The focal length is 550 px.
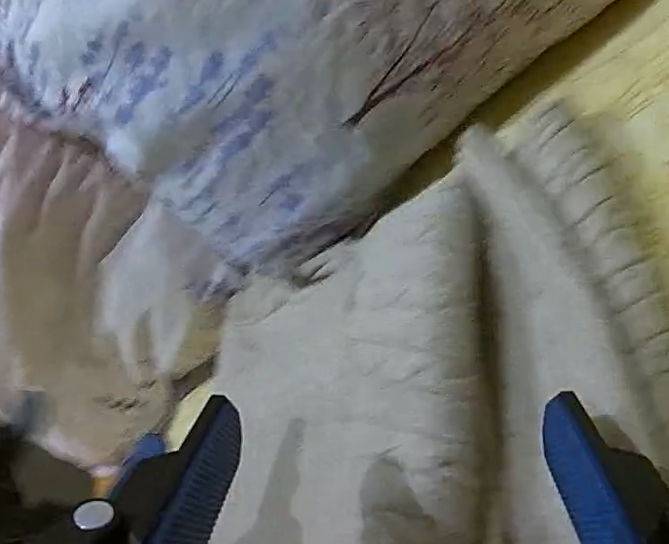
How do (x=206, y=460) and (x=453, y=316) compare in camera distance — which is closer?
(x=206, y=460)

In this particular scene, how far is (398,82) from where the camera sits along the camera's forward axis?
0.22 m

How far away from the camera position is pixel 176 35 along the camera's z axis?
0.21 metres

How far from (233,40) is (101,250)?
212mm

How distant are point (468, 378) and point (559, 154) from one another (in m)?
0.08

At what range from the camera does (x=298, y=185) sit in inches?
10.64

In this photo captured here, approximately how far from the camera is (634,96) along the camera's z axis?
17.9 centimetres

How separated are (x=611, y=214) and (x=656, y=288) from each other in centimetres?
2.8

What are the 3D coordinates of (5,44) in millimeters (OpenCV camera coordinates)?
(-191, -127, 255)

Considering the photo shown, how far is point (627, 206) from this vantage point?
172 millimetres

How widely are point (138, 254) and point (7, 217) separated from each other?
0.10 m

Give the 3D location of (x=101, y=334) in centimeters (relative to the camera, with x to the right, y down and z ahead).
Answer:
(-18.7, 5.0, 41.2)

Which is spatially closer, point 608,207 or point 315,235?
point 608,207

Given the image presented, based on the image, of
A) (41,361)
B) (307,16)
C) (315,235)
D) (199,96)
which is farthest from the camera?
(41,361)

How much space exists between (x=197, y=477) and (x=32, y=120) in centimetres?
29.8

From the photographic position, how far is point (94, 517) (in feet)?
0.24

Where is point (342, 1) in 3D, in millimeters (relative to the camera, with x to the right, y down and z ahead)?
(1, -101, 189)

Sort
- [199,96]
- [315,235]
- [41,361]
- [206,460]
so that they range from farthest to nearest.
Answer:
[41,361] → [315,235] → [199,96] → [206,460]

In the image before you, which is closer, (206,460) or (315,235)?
(206,460)

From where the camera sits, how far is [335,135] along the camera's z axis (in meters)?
0.24

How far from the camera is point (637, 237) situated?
158 mm

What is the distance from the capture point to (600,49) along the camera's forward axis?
197 millimetres

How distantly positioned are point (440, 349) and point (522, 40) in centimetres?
13.0
